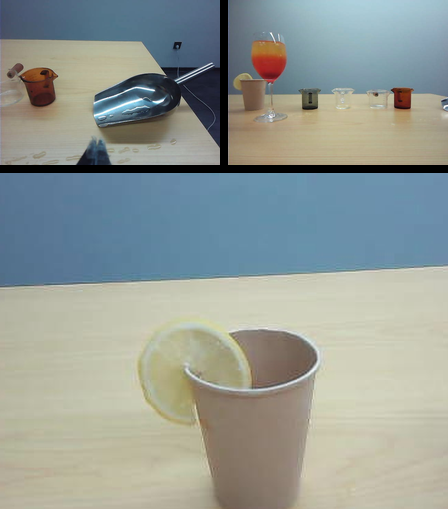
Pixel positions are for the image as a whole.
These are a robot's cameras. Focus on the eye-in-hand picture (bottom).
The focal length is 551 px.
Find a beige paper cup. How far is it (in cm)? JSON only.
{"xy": [256, 425], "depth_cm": 28.1}
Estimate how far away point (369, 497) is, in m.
0.337
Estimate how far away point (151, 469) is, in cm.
36.8
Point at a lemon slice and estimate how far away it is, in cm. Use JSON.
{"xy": [183, 369], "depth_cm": 29.1}
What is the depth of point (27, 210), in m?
0.667
